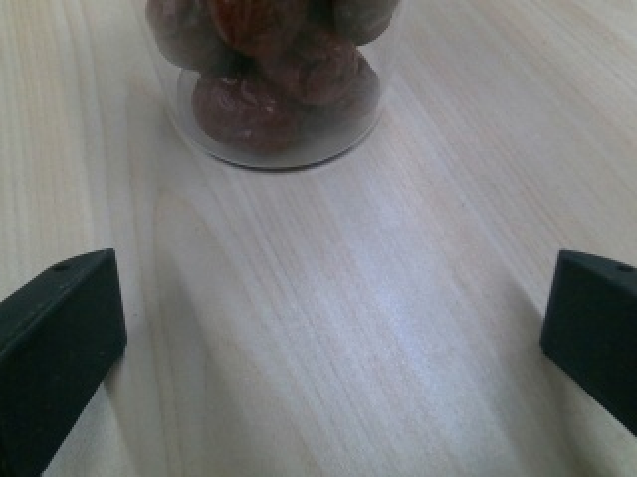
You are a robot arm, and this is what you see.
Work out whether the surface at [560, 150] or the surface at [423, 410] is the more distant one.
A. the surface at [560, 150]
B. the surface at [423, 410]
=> A
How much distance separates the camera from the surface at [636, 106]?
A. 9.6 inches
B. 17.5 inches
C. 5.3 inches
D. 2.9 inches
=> C
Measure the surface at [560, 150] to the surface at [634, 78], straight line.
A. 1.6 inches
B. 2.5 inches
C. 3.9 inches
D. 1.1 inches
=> A
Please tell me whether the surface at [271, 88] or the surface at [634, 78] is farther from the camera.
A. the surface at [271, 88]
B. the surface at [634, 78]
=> B
